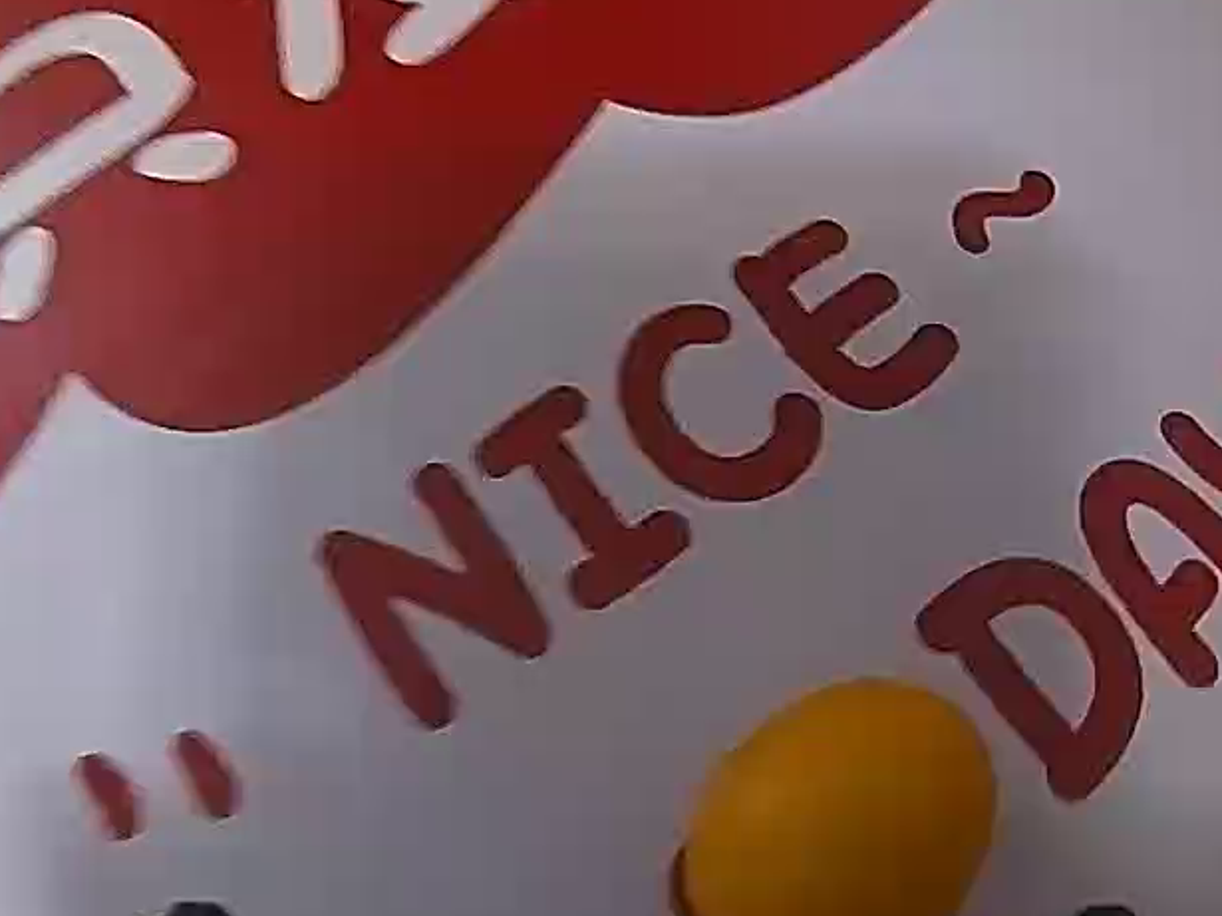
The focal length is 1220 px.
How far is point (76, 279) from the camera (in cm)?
18.3
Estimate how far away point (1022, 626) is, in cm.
15.3
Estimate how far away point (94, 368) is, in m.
0.177
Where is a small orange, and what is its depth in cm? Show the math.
Position in the image: (837, 835)
Edge pixels: (703, 782), (971, 889)
Apparent span = sqrt((971 - 703)^2 + (889 - 782)^2) = 289 px
True span ≈ 3.1 cm
Distance = focal length * true span / apparent span = 1220 * 3.1 / 289 = 13.1 cm
